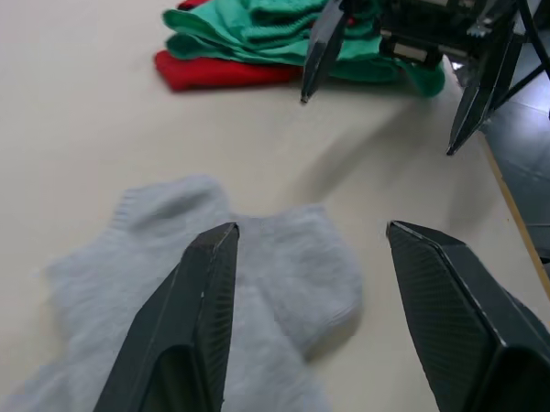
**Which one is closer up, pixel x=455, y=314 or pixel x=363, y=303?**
pixel x=455, y=314

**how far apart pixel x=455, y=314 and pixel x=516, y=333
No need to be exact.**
0.01 meters

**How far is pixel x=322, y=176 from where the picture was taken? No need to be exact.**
0.23 meters

